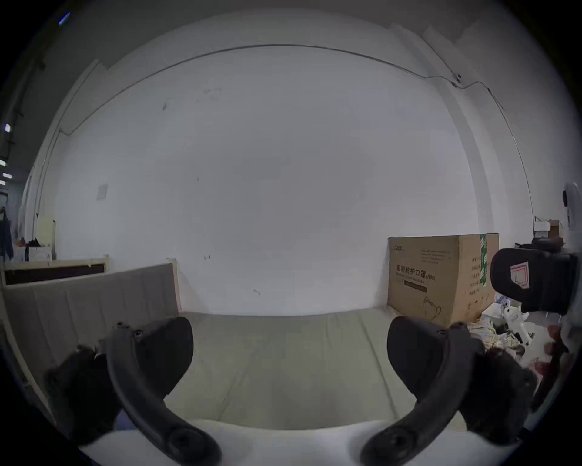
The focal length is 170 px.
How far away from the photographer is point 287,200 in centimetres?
107.7

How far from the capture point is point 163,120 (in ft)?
3.544

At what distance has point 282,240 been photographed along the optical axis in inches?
42.05

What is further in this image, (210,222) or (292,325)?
(210,222)

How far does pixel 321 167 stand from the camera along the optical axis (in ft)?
3.578

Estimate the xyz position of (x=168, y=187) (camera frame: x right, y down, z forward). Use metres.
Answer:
(-0.935, -0.355, 1.062)

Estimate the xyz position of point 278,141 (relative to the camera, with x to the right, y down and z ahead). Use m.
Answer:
(-0.089, -0.641, 1.091)

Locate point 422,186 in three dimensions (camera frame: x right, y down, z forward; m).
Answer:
(1.066, -0.387, 1.101)

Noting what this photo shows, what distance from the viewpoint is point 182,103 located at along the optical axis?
109.0cm

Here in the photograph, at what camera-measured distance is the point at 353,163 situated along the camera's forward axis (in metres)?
1.097

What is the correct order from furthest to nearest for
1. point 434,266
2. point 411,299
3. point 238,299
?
point 238,299, point 411,299, point 434,266

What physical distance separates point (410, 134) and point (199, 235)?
74.70 inches

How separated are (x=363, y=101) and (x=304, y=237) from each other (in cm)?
129.1

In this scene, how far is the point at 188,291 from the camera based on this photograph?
1.036 metres

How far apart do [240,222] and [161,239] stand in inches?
25.83

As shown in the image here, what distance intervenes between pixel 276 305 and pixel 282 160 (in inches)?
37.78

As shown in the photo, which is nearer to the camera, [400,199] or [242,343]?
[242,343]

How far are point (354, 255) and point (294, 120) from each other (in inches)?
41.64

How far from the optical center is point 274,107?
1101 millimetres

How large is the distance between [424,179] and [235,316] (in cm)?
177.7

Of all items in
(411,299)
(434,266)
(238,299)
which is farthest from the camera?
(238,299)

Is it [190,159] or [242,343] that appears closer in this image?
[242,343]

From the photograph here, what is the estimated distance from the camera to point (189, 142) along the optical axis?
3.538 feet
